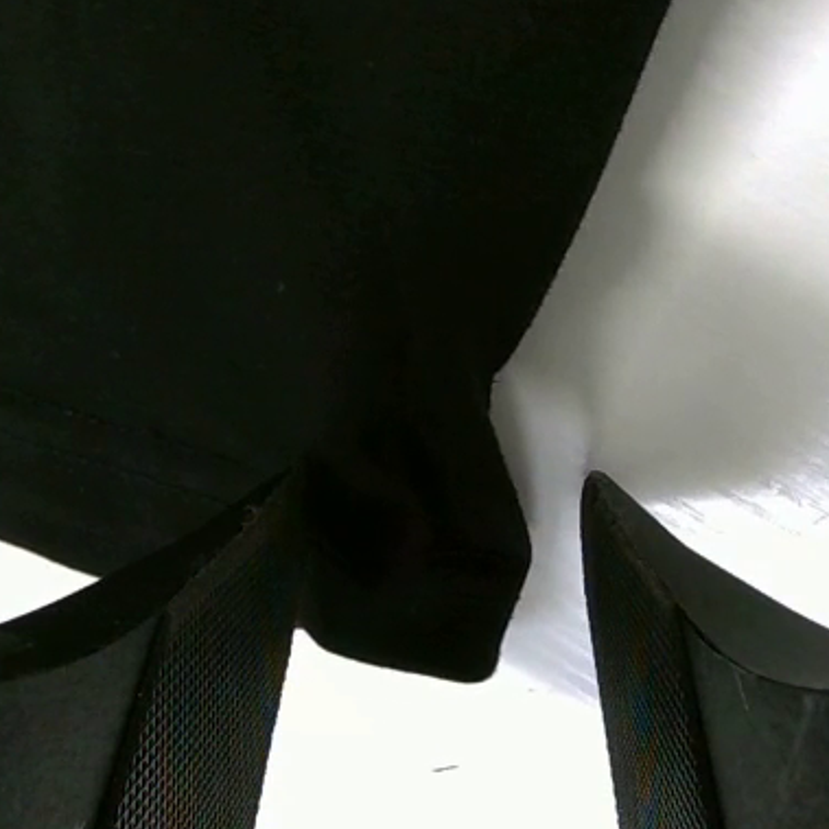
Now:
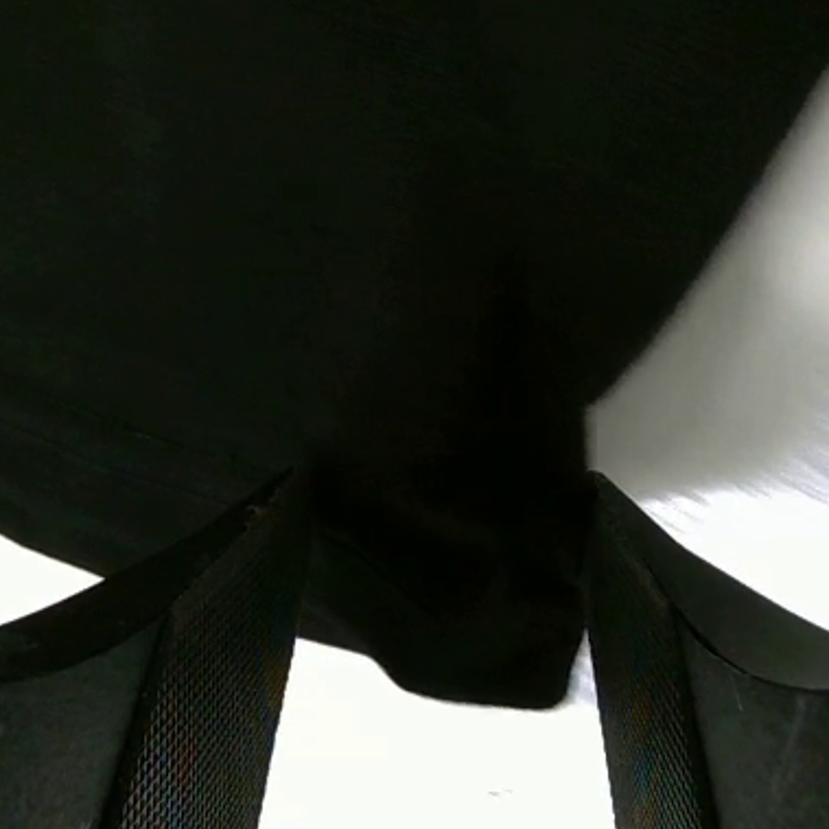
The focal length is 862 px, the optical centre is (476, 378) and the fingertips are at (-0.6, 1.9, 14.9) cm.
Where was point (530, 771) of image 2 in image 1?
[468, 742]
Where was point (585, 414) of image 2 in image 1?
[503, 379]
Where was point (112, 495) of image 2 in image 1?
[54, 475]
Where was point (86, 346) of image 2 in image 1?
[21, 329]
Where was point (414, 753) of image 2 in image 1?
[356, 725]
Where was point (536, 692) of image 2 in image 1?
[467, 664]
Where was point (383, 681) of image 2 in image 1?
[321, 651]
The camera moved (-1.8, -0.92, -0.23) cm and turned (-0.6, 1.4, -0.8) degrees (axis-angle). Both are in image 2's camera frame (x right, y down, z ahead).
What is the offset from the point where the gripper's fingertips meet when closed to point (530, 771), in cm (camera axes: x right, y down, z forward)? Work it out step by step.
Same point in image 1: (468, 742)
Lens distortion: small
With the camera's turn undone = (468, 742) rotated by (0.6, -1.4, 0.8) degrees = (442, 731)
Parallax in x = 442 - 530 = -88 px
Pixels from centre = 442 - 476 = -34 px
Depth = (focal length · move right - pixels from centre · move ahead) / parallax = (862 · (-1.8) - (-34) · (-0.23)) / (-88) = (-1551.6 - 7.82) / (-88) = -1559.42 / (-88) = 17.7 cm
Right of the camera = (x - centre x) · depth / focal length = (530 - 476) · 17.7 / 862 = 1.1 cm
Down from the camera = (y - centre y) · depth / focal length = (771 - 378) · 17.7 / 862 = 8.1 cm
Offset = (right, down, depth) - fingertips = (1.1, 8.1, 17.7) - (-0.6, 1.9, 14.9) = (1.7, 6.2, 2.8) cm
Would closing now pinch that exact spot? no
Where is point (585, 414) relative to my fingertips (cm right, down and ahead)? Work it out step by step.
Same point in image 1: (503, 379)
Lens distortion: small
With the camera's turn undone = (503, 379) rotated by (0.6, -1.4, 0.8) degrees = (482, 370)
Parallax in x = 482 - 585 = -103 px
Pixels from centre = 482 - 476 = 6 px
Depth = (focal length · move right - pixels from centre · move ahead) / parallax = (862 · (-1.8) - 6 · (-0.23)) / (-103) = (-1551.6 - (-1.38)) / (-103) = -1550.22 / (-103) = 15.1 cm
Right of the camera = (x - centre x) · depth / focal length = (585 - 476) · 15.1 / 862 = 1.9 cm
Down from the camera = (y - centre y) · depth / focal length = (414 - 378) · 15.1 / 862 = 0.6 cm
Offset = (right, down, depth) - fingertips = (1.9, 0.6, 15.1) - (-0.6, 1.9, 14.9) = (2.5, -1.3, 0.2) cm
Would closing now pinch that exact spot? maybe
